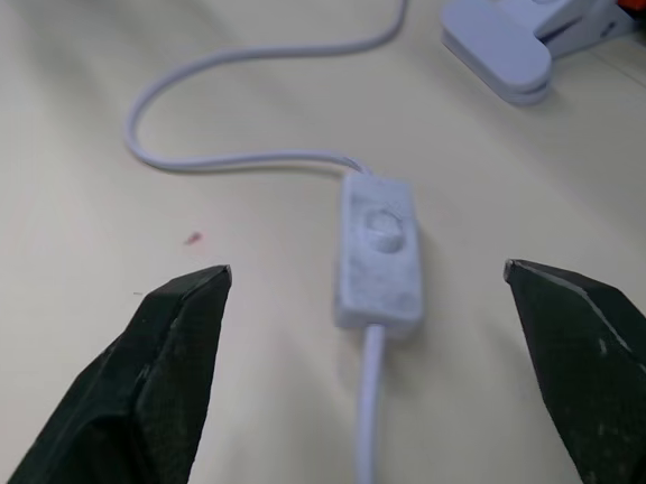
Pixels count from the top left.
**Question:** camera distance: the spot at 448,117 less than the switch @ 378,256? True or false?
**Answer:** false

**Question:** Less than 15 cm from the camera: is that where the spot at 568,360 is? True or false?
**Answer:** true

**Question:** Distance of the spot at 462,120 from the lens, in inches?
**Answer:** 8.5 in

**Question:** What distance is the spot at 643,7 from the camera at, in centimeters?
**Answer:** 22.5 cm

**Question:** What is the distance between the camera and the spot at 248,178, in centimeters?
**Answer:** 19.7 cm

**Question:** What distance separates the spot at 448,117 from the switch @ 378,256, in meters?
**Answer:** 0.109 m

